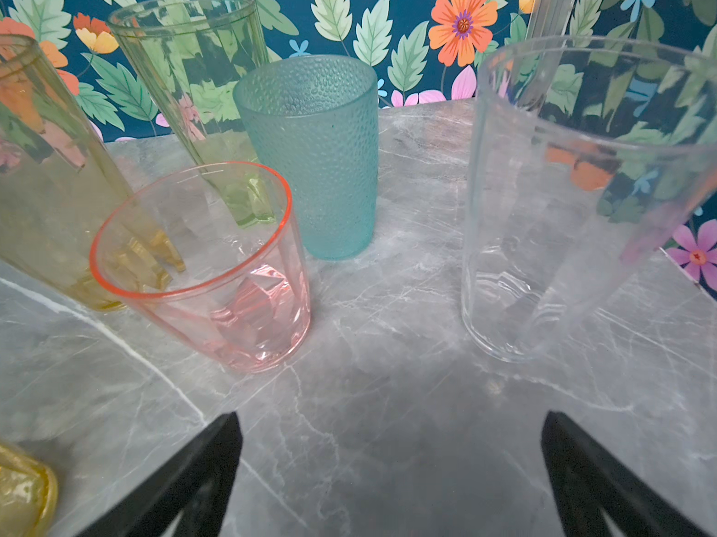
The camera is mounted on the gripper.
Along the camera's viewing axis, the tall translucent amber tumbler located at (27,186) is 5.9 inches out.
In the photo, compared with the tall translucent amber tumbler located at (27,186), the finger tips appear lower.
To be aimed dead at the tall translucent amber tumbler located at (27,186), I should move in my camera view up.
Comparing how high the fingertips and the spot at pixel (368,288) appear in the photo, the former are lower.
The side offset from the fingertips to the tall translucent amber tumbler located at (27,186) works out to 6.8 inches left.
